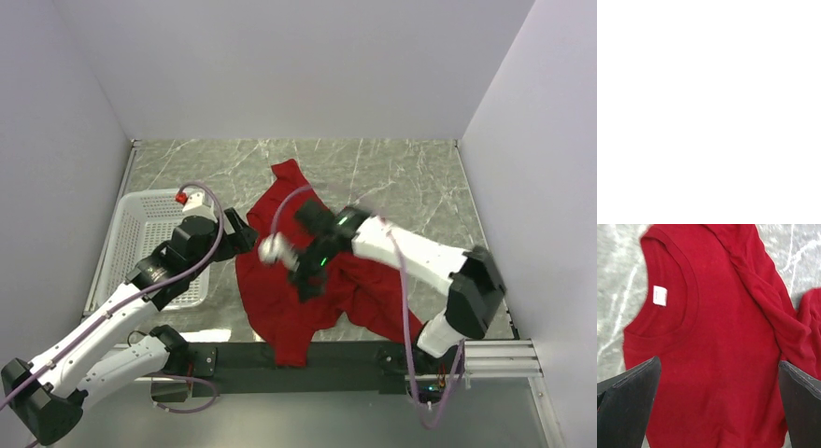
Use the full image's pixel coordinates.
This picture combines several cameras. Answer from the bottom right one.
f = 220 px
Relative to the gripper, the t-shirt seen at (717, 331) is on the left.
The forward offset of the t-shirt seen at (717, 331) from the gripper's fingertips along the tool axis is 16cm.
